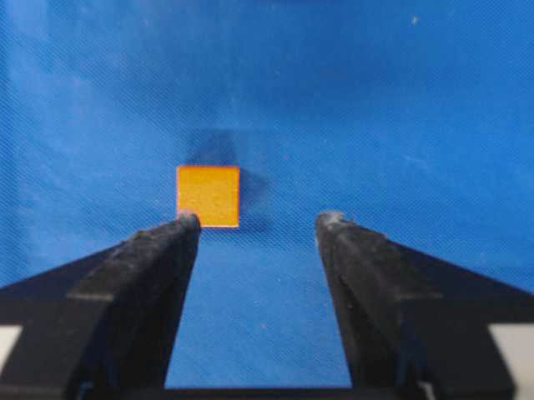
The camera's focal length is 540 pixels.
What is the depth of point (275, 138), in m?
0.248
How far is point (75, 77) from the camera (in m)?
0.246
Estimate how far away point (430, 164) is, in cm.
25.2
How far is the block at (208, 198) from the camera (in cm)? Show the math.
True size ≈ 2.5 cm
Edges: (208, 166), (208, 227)
Apparent size = 227 − 166 = 61 px
Depth = focal length × true size / apparent size = 540 × 2.5 / 61 = 22.1 cm
